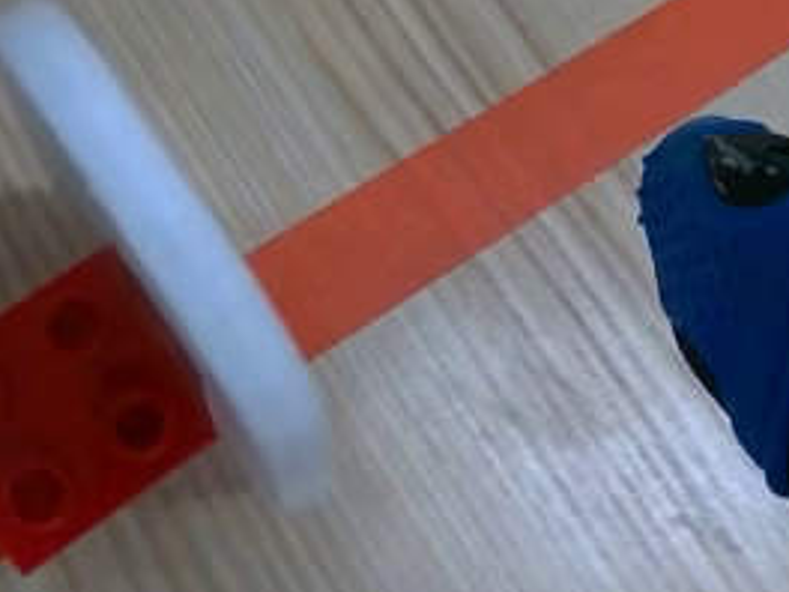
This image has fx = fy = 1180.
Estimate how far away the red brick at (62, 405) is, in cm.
17.2
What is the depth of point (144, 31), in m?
0.210
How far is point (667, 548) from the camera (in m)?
0.199
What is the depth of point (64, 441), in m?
0.168
